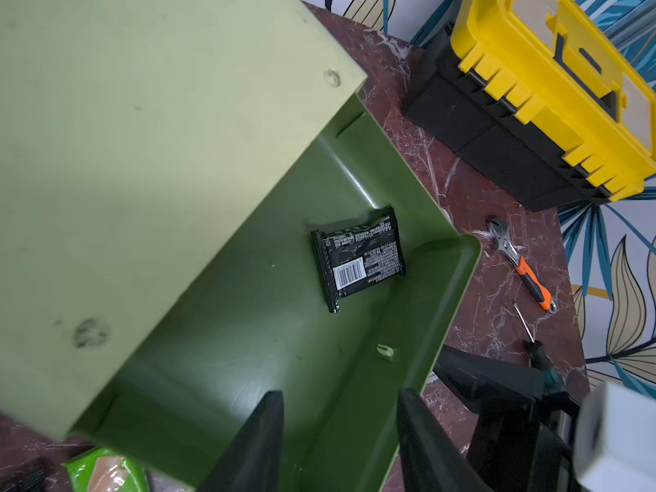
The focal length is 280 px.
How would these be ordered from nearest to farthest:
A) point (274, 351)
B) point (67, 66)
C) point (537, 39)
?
point (67, 66)
point (274, 351)
point (537, 39)

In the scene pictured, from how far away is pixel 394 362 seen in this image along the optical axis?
17.2cm

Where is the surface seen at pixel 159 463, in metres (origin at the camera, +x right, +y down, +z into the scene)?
(-0.067, 0.081, 0.112)

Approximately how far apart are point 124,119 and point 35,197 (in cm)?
3.5

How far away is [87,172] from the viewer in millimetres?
92

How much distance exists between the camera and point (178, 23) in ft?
0.36

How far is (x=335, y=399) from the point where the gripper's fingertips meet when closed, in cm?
10.7

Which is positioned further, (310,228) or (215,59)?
(310,228)

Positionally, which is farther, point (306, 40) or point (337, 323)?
point (337, 323)

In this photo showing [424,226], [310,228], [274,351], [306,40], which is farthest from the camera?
[424,226]

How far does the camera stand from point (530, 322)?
1.541 ft

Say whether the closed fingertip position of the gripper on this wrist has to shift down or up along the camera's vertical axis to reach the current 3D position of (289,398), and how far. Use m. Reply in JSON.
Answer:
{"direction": "down", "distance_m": 0.041}

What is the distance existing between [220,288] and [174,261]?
0.07 meters

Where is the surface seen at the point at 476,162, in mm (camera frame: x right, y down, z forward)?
(261, -137, 470)

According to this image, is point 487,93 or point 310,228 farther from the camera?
point 487,93

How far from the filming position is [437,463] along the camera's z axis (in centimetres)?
6.2

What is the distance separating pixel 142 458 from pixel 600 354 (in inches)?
29.90

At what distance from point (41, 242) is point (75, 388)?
1.66 inches

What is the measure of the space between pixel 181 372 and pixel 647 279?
0.72 m

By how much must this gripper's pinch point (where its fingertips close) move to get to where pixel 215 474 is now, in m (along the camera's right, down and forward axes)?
(-0.029, -0.003, -0.034)

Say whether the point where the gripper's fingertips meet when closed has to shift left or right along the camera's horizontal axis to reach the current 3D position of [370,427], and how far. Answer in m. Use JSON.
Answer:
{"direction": "right", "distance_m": 0.020}

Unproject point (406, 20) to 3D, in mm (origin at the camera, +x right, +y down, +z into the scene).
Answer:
(138, -371, 476)

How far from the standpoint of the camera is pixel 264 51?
124mm

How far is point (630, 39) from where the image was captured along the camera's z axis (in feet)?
1.61

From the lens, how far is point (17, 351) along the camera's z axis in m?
0.08

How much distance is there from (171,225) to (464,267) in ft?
0.56

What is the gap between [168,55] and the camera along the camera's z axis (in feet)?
0.35
